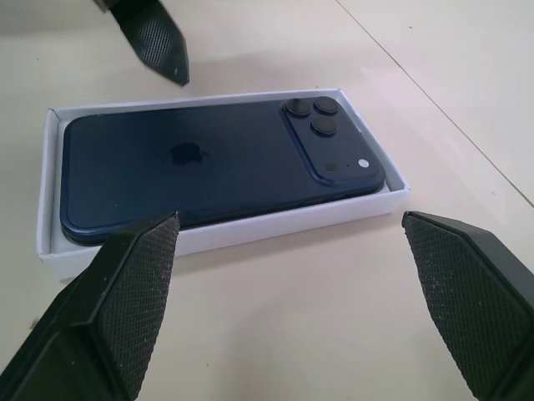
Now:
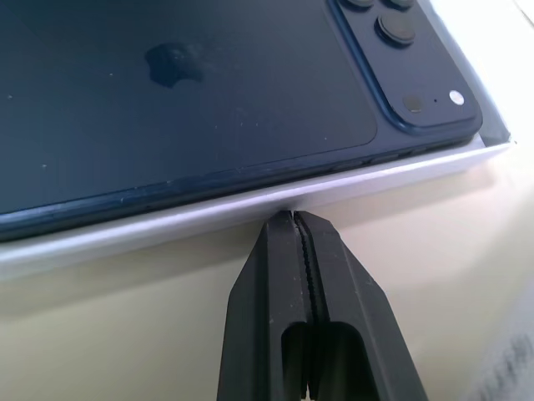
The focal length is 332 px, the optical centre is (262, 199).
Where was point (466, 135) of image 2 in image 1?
moved
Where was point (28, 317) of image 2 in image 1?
out of view
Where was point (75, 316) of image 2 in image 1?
out of view
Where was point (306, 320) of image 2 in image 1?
on the gripper
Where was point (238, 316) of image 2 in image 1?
on the gripper
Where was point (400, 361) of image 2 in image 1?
on the gripper
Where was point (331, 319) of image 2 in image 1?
on the gripper
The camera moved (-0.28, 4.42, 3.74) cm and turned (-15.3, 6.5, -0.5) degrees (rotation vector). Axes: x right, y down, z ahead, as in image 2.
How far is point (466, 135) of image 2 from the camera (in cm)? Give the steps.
Match in image 1: it moved, so can't triangulate
Estimated depth ≈ 11.0 cm
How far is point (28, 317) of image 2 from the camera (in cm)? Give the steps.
Match in image 1: out of view, so can't triangulate
Estimated depth ≈ 8.1 cm
